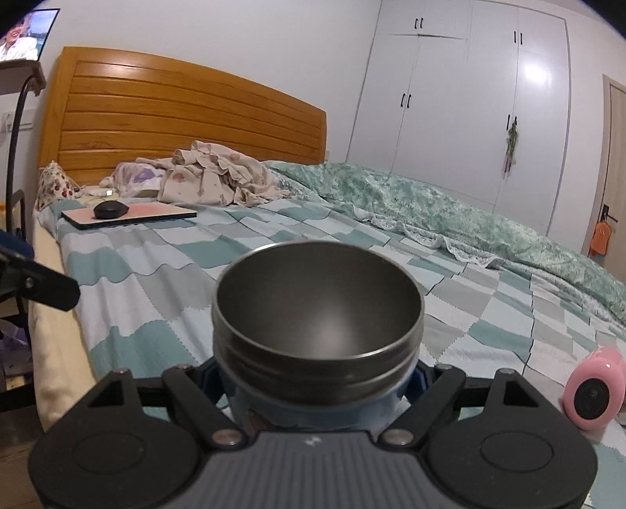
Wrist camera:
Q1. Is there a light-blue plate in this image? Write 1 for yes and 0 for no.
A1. 0

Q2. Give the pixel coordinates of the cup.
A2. column 317, row 313

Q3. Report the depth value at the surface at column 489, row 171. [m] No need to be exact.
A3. 1.7

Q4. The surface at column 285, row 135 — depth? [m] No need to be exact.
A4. 1.6

